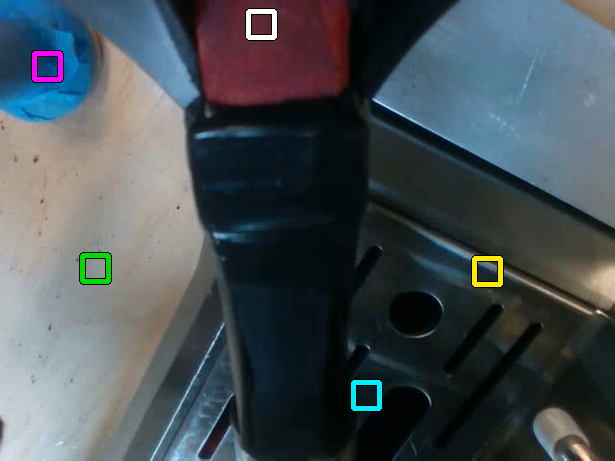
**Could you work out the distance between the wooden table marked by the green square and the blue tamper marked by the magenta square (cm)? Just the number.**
9.8

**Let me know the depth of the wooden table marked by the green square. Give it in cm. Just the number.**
26.9

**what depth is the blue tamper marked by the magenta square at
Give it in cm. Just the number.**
20.9

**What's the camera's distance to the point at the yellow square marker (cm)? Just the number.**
20.0

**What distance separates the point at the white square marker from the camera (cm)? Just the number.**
8.2

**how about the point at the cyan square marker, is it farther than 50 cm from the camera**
no

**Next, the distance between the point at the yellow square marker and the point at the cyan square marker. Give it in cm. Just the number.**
6.5

